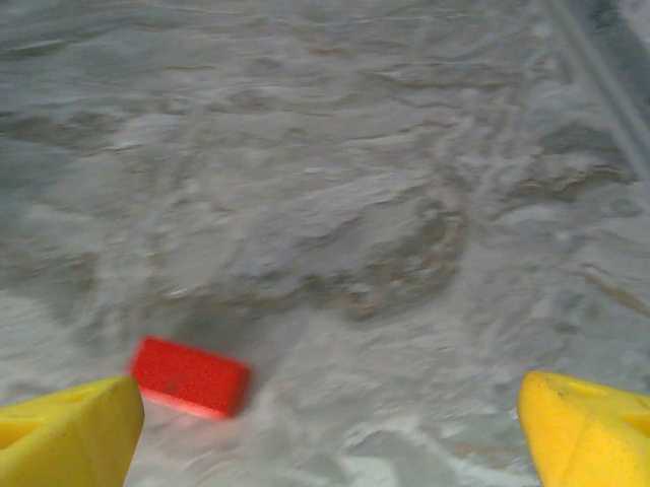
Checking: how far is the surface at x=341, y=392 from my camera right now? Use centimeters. About 23.0 centimeters
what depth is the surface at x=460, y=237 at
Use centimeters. About 26.4 centimeters
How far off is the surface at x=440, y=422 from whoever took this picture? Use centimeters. About 22.1 centimeters
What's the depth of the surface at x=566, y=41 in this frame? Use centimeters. About 33.4 centimeters
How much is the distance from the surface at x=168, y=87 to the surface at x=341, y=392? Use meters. About 0.278 meters
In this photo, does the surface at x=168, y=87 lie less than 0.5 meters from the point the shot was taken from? Yes
